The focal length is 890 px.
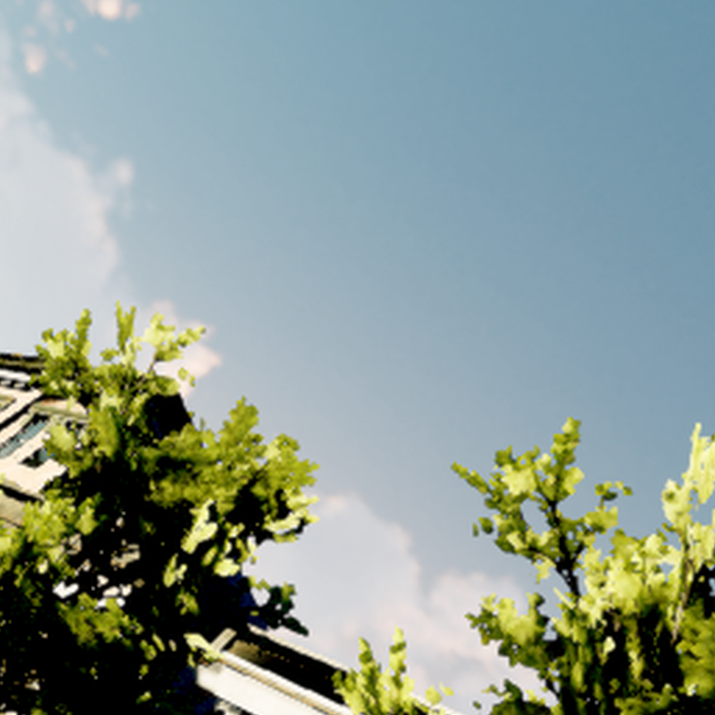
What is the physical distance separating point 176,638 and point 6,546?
267cm

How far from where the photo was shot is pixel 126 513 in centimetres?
1131

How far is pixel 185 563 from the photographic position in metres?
11.1

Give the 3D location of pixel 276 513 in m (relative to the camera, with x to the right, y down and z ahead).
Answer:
(-1.31, 2.38, 13.29)

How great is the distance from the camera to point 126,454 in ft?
37.2

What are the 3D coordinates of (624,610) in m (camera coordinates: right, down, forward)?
(2.11, 2.09, 7.56)

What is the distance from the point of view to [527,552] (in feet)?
27.4

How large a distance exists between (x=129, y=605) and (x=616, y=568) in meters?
6.07

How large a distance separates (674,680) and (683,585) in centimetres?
78

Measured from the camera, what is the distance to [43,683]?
1023cm

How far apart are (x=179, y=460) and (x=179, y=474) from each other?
0.20m

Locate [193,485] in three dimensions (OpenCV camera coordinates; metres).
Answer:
(-2.21, 1.70, 11.40)

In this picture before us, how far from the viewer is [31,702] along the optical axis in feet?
33.9

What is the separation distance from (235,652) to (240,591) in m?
3.67

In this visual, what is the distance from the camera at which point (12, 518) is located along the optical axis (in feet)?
62.2

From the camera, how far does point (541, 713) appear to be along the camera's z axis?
8282 mm

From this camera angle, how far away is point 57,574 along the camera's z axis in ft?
32.7
